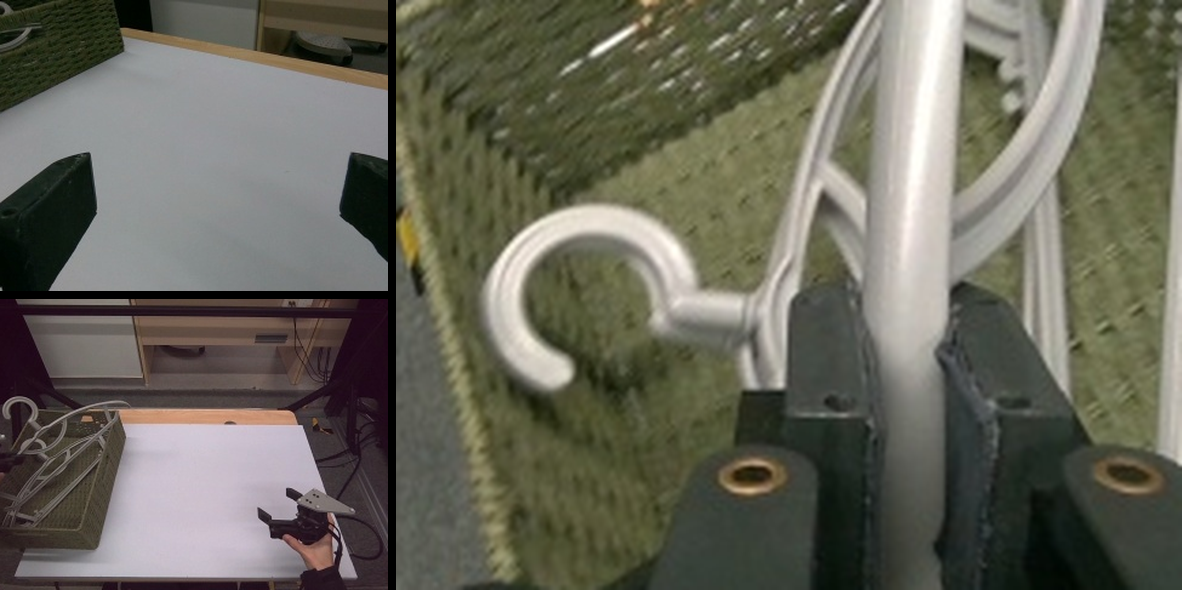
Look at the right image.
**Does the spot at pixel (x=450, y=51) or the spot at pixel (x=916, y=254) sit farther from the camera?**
the spot at pixel (x=450, y=51)

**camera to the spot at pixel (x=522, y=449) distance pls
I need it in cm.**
23 centimeters

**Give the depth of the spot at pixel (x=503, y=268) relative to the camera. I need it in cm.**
25 centimeters

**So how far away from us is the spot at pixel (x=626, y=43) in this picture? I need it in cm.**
34 centimeters

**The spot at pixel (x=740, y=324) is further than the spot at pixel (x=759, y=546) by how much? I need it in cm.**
19 centimeters

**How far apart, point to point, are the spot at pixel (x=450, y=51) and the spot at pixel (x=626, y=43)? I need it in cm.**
7 centimeters

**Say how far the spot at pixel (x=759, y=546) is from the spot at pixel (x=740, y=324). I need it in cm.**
19 centimeters

